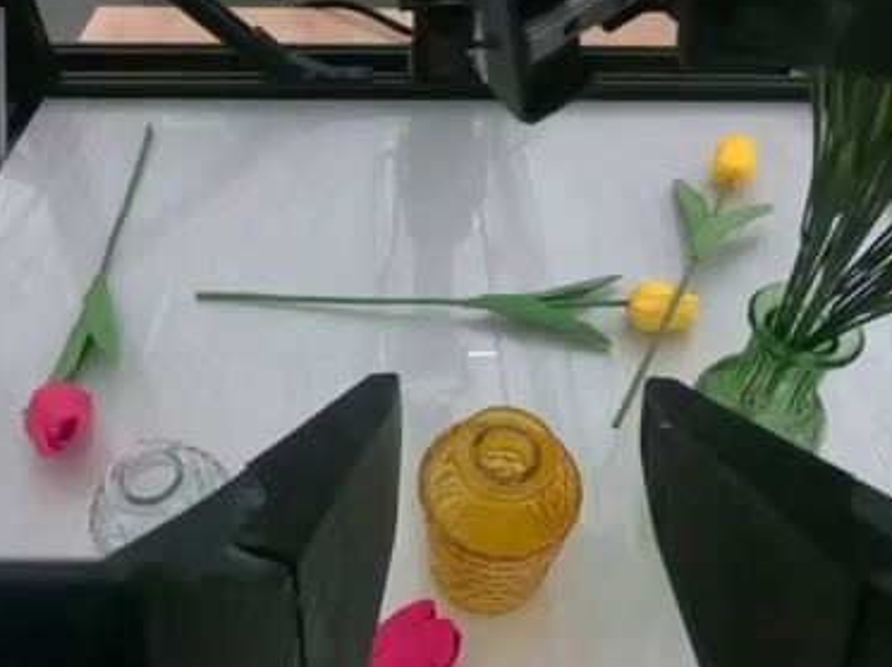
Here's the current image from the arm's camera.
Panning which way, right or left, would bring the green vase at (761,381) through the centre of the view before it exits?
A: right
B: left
A
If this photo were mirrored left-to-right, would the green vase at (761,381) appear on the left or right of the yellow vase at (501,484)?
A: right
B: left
B
